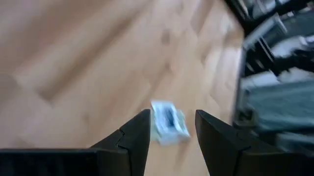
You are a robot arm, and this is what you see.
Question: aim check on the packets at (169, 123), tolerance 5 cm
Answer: no

